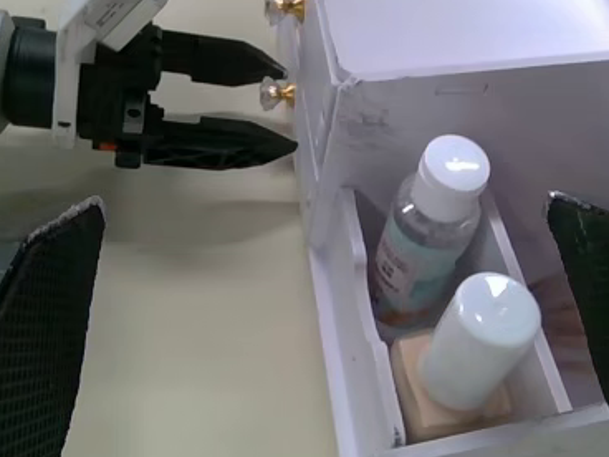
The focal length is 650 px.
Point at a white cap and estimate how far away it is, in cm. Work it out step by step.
Location: (452, 177)
Edges: (436, 219), (465, 138)
Span in the image = √((465 − 436)² + (219 − 138)²) = 86 px
Real span ≈ 2.8 cm
Distance from the camera = focal length × real span ÷ span in the image = 650 × 2.8 ÷ 86 = 21.2 cm
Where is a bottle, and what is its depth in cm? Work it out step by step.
Location: (432, 221)
Edges: (387, 223), (461, 253)
Span in the image = √((461 − 387)² + (253 − 223)²) = 80 px
Real span ≈ 2.7 cm
Distance from the camera = focal length × real span ÷ span in the image = 650 × 2.7 ÷ 80 = 21.9 cm
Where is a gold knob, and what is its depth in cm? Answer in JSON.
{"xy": [282, 5], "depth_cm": 28.5}
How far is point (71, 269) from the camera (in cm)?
8.7
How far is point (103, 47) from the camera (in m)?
0.263
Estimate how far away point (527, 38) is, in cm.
22.7
